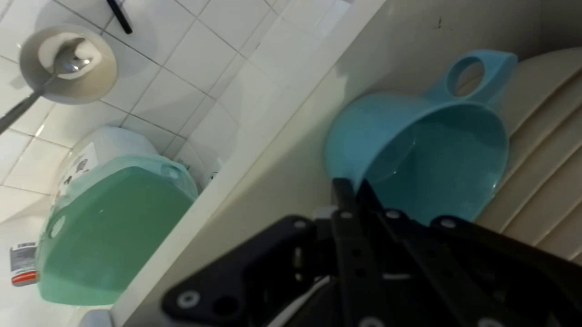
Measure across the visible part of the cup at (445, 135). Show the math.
Actual size ≈ 9.6 cm
Endpoints: (332, 124), (508, 142)
Size in the image = √((508 - 332)² + (142 - 124)²) = 177 px
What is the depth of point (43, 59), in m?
0.512
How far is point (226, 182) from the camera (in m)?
0.198
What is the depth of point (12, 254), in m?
0.591
